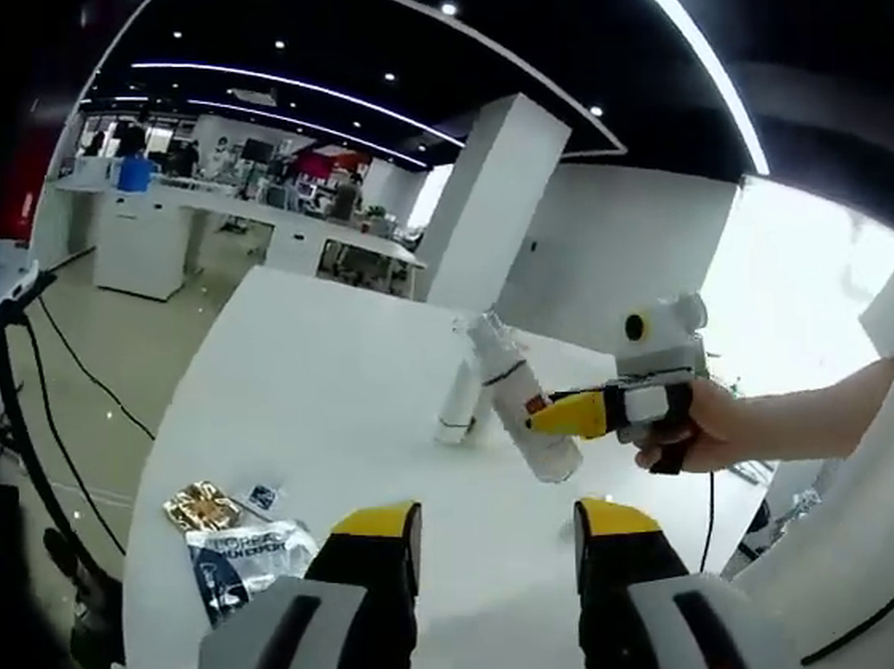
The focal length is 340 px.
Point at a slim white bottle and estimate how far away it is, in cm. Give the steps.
Pixel: (507, 376)
Opposite edges: (473, 320), (565, 479)
Size in the image = sqrt((565 - 473)^2 + (479 - 320)^2) = 184 px
True size: about 12.0 cm
Distance = focal length * true size / size in the image = 340 * 12.0 / 184 = 22.2 cm
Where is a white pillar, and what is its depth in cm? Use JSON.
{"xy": [507, 160], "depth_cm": 256.6}
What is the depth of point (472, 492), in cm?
38.6
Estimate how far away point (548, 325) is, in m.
3.473
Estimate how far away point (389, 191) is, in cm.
538.2
